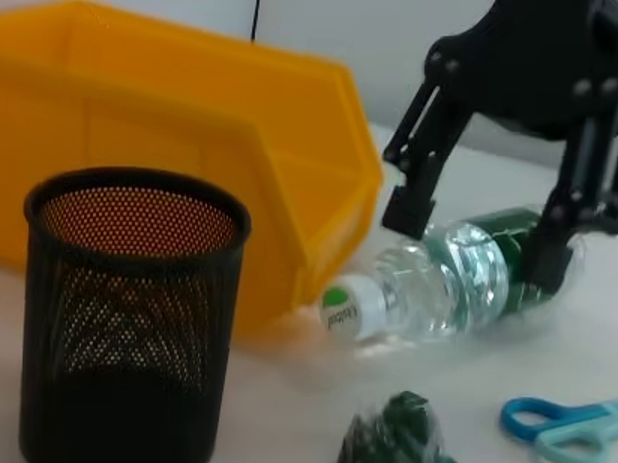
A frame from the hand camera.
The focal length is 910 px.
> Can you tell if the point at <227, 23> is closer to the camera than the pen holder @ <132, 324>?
no
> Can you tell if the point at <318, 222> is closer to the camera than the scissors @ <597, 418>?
no
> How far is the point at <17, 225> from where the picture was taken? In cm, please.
47.6 cm.
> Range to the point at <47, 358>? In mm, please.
Looks like 326 mm.
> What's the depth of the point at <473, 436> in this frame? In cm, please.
Estimated at 41.9 cm.
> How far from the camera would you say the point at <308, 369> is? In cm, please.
The depth is 44.7 cm.
